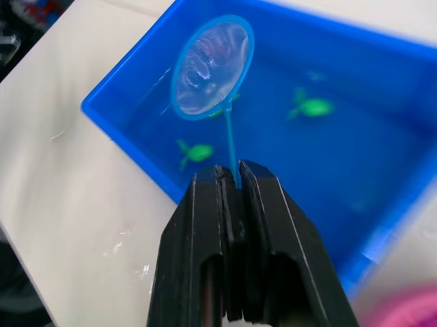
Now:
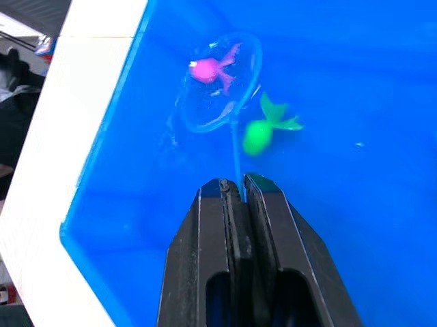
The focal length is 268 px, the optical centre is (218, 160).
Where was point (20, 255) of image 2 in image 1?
out of view
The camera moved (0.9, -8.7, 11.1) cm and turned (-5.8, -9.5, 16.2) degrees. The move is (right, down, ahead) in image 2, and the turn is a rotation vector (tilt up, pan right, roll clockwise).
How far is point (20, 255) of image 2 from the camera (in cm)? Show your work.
Same point in image 1: out of view, so can't triangulate
Estimated depth ≈ 42.6 cm
